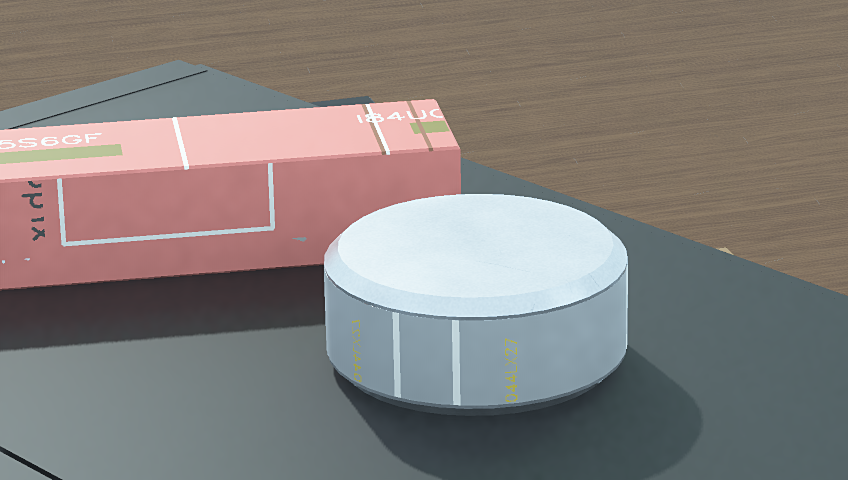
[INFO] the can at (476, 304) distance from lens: 80.3 centimetres
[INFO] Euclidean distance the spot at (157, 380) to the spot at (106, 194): 8.0 centimetres
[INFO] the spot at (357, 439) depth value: 80.5 centimetres
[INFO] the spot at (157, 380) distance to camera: 84.2 centimetres
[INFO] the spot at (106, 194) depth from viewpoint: 89.8 centimetres
